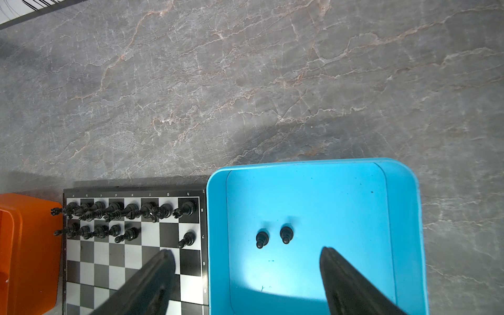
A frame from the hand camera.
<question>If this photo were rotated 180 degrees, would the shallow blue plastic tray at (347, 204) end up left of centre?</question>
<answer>yes</answer>
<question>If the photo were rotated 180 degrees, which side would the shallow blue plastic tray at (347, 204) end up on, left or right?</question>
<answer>left</answer>
